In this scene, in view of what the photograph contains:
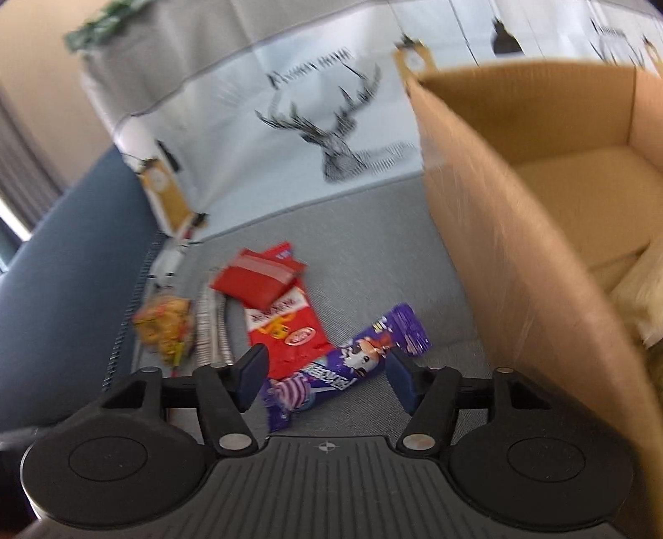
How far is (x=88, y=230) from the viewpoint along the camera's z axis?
0.271 metres

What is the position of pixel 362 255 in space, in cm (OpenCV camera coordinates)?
(2.7, -1.2, 27.8)

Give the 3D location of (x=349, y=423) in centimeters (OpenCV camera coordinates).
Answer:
(1.2, 9.8, 18.1)

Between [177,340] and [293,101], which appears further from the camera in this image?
[293,101]

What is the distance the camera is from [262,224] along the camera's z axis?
363 millimetres

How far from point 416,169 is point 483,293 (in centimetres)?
21.5

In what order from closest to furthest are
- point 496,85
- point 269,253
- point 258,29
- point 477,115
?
1. point 496,85
2. point 477,115
3. point 269,253
4. point 258,29

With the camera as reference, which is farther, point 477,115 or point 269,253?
point 269,253

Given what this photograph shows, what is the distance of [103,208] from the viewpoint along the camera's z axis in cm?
30.1

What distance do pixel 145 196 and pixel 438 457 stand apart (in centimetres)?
44.4

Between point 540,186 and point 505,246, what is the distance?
0.175m

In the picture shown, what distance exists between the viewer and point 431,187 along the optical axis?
24.7cm

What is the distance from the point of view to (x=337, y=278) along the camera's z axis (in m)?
0.269

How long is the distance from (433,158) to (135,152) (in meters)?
0.398

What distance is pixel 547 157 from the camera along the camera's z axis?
23.9cm

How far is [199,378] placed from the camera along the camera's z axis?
0.082m

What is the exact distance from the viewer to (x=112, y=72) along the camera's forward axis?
0.335m
